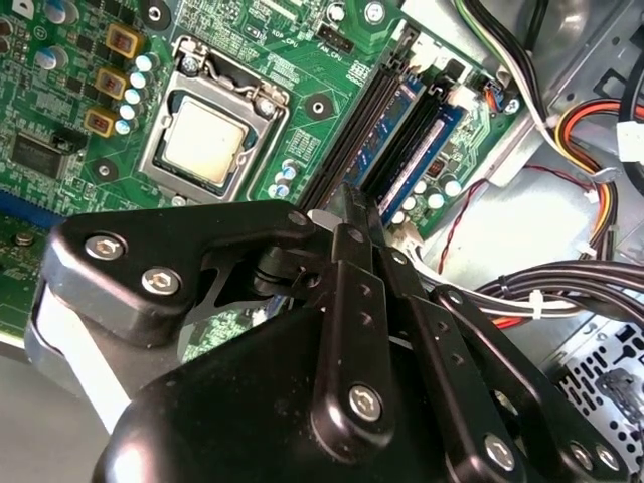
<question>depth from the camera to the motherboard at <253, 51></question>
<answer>About 16.4 cm</answer>
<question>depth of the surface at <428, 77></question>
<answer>About 16.1 cm</answer>
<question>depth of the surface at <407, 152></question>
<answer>About 17.1 cm</answer>
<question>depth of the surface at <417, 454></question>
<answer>About 6.9 cm</answer>
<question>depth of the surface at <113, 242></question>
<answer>About 7.8 cm</answer>
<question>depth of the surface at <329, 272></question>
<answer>About 10.3 cm</answer>
